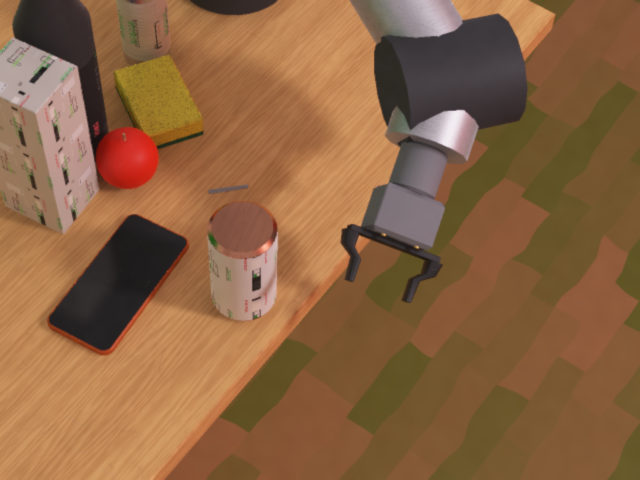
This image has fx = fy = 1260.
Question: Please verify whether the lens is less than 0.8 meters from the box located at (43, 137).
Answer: No.

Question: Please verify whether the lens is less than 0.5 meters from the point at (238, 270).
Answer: No.

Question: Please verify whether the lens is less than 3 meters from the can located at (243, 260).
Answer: Yes.

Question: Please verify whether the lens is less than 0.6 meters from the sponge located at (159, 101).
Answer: No.

